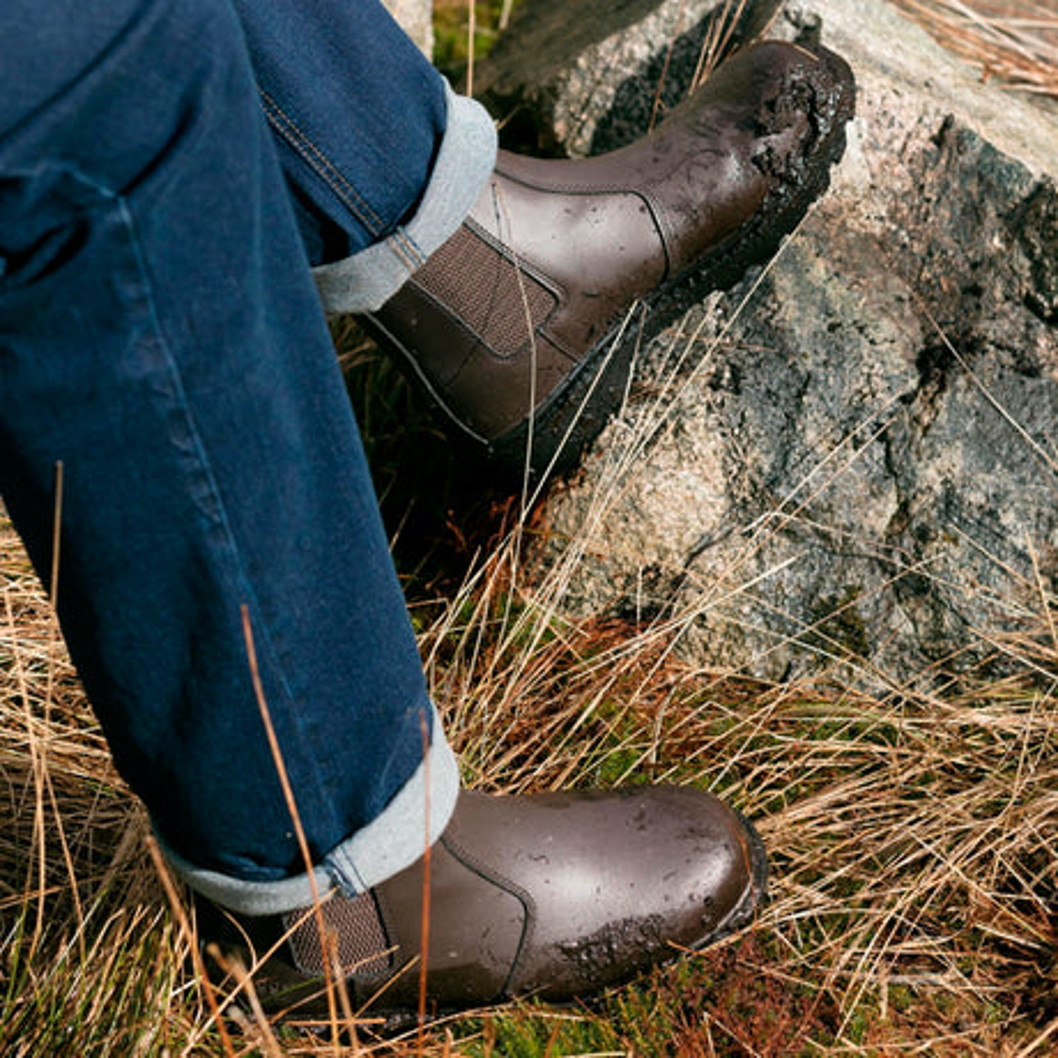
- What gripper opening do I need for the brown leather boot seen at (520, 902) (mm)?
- About 106 mm
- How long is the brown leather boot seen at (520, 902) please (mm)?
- About 279 mm
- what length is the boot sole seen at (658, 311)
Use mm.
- About 324 mm
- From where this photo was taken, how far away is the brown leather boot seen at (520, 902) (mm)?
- About 906 mm
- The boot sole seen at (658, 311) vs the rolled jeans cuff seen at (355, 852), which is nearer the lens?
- The rolled jeans cuff
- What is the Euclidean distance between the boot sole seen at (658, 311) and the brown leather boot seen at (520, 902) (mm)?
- About 395 mm
